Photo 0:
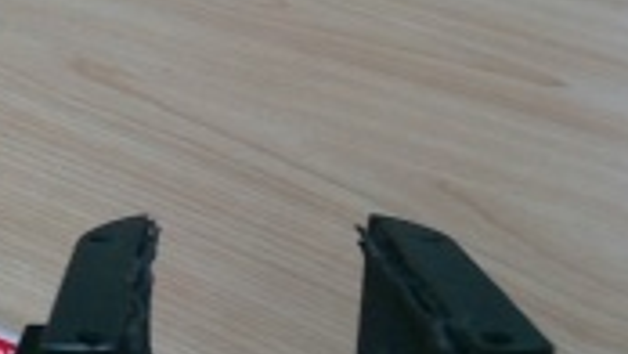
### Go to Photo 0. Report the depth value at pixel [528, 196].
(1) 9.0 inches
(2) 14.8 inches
1

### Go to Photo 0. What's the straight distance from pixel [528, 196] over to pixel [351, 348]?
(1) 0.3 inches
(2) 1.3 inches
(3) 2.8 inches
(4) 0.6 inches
3

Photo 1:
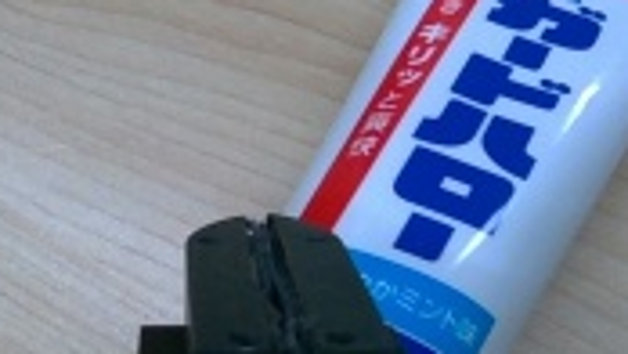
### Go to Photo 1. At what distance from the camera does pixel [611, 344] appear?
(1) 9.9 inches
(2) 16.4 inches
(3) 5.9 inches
3

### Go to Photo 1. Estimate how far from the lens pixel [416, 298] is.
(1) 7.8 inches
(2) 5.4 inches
2

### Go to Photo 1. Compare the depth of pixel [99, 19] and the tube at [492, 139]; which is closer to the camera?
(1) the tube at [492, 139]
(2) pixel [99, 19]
1

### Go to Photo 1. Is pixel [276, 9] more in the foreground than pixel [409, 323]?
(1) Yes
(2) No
2

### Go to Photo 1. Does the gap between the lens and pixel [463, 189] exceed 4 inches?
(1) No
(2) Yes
2

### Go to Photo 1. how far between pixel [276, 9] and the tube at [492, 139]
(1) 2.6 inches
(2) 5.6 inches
1

